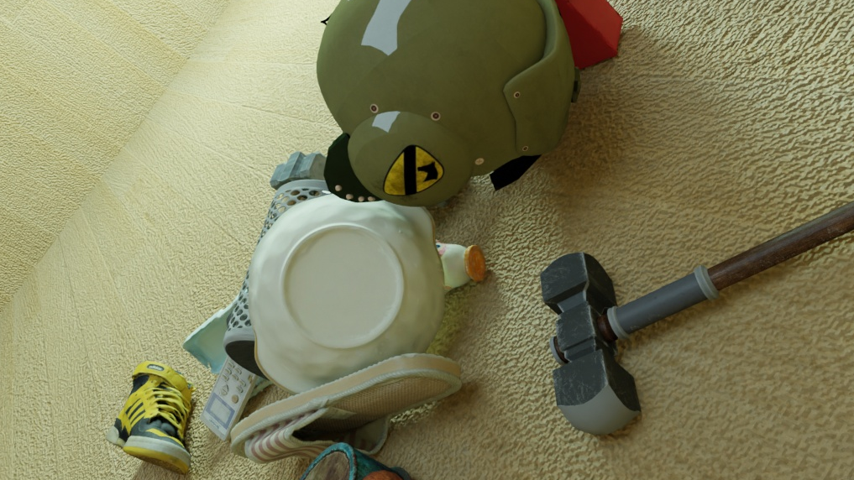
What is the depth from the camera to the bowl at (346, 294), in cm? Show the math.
Opposite edges: (326, 195), (326, 383)
True size across the line of sight: about 17.2 cm
Size in pixels = 383 - 195 = 188 px
Focal length: about 770 px
Depth = focal length * true size / size in pixels = 770 * 17.2 / 188 = 70.4 cm
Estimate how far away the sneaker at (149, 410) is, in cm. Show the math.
Opposite edges: (179, 373), (142, 460)
True size across the line of sight: about 12.5 cm
Size in pixels = sqrt((179 - 142)^2 + (460 - 373)^2) = 95 px
Depth = focal length * true size / size in pixels = 770 * 12.5 / 95 = 101.3 cm
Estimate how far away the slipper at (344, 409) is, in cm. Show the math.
Opposite edges: (234, 452), (460, 367)
True size across the line of sight: about 22.0 cm
Size in pixels = sqrt((460 - 234)^2 + (452 - 367)^2) = 241 px
Depth = focal length * true size / size in pixels = 770 * 22.0 / 241 = 70.3 cm
